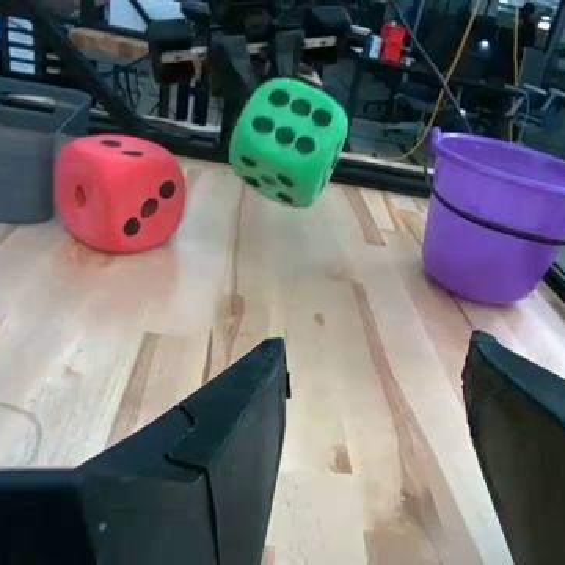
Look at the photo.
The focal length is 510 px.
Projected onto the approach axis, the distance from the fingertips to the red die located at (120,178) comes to 307 mm.
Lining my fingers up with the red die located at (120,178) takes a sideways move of 179 mm to the left.
